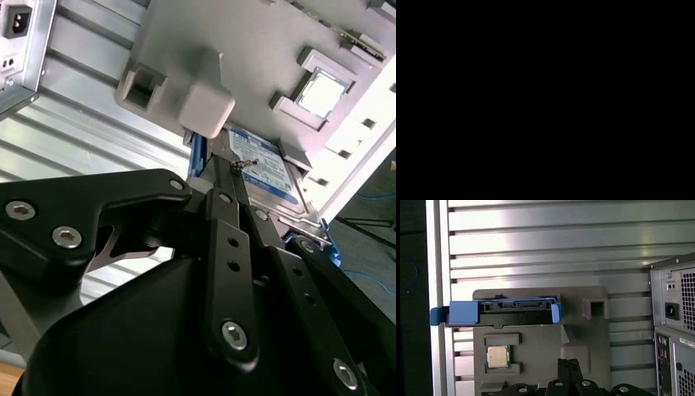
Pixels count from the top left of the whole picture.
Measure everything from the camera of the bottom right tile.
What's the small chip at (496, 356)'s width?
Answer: Side to side, the width of the small chip at (496, 356) is about 3.6 cm.
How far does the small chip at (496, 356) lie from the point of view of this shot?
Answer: In camera coordinates, the small chip at (496, 356) has a depth of 32.9 cm.
